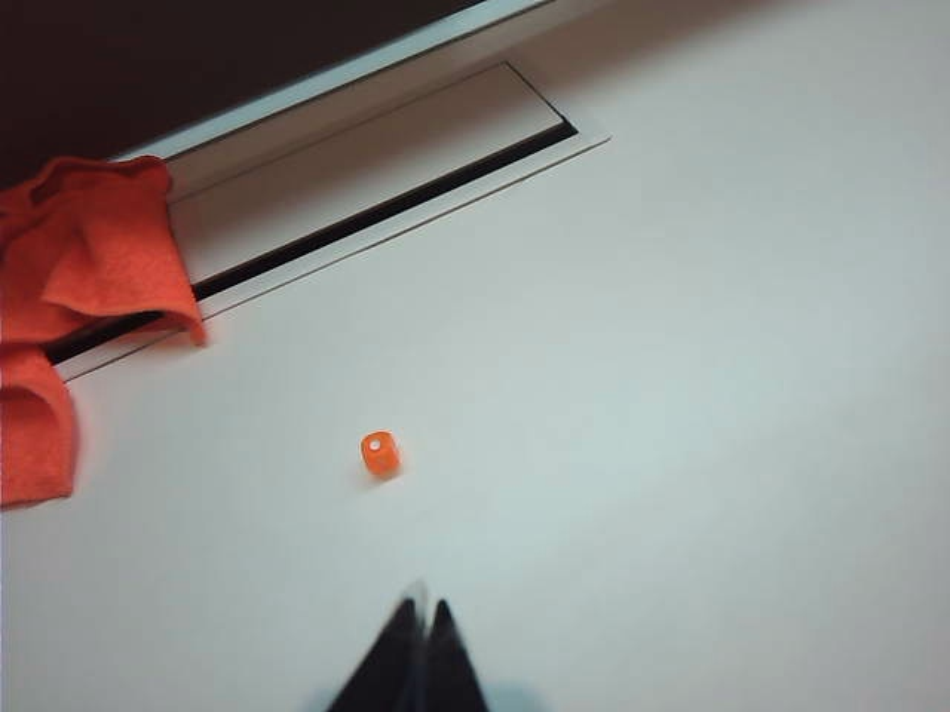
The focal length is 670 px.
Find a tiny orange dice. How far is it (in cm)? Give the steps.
Position in the image: (380, 453)
Edge pixels: (373, 434), (387, 475)
Size in the image = sqrt((387 - 373)**2 + (475 - 434)**2) = 43 px
Physical size ~ 1.7 cm
Depth = focal length * physical size / size in the image = 670 * 1.7 / 43 = 26.5 cm
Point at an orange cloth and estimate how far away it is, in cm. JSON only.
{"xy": [86, 245], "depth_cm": 33.8}
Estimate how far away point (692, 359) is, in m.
0.264
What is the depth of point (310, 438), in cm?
27.6
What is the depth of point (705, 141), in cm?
33.9
